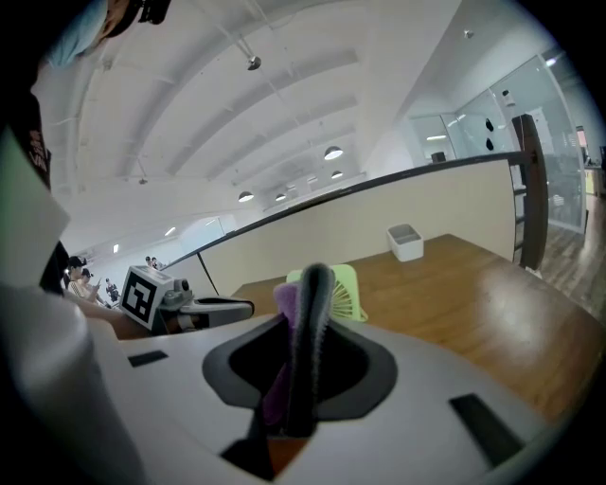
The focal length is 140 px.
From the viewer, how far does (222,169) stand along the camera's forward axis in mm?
3907

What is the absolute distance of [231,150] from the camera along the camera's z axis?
3.333 meters

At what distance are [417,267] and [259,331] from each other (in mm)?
443

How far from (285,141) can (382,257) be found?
4593 millimetres

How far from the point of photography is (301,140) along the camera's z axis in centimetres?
389.9

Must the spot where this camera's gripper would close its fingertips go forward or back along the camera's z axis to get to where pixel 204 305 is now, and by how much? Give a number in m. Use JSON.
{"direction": "forward", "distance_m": 0.061}

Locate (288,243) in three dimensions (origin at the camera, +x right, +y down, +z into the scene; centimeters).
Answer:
(-7.2, 0.5, 60.6)

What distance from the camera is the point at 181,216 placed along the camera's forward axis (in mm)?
3330

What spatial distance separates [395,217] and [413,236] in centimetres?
10.0

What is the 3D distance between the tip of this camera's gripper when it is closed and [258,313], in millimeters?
393

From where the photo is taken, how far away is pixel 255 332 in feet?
0.239

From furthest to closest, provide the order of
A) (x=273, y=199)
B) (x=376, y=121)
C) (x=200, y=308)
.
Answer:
(x=273, y=199) > (x=376, y=121) > (x=200, y=308)

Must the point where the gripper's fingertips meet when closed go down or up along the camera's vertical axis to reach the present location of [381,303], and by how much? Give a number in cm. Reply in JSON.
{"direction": "down", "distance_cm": 8.5}

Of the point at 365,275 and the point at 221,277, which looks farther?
the point at 221,277

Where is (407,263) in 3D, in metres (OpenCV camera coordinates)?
(0.317, 0.065, 0.383)

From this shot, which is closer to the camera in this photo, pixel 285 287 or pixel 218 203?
pixel 285 287

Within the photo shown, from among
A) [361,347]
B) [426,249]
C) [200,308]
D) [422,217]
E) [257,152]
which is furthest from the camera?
[257,152]

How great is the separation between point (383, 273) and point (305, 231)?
32.6 cm

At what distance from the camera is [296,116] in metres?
2.958

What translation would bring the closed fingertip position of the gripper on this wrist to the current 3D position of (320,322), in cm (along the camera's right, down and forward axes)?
(1.6, -0.6, -2.9)

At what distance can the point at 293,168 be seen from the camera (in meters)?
5.223

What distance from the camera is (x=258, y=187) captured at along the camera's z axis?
574.7 centimetres

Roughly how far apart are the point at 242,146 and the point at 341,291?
15.101ft

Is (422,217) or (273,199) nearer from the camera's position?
(422,217)

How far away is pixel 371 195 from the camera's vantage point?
48.1 cm

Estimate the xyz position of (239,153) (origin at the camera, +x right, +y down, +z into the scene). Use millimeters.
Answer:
(-1962, -2641, 3604)

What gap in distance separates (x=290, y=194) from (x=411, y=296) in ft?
20.785
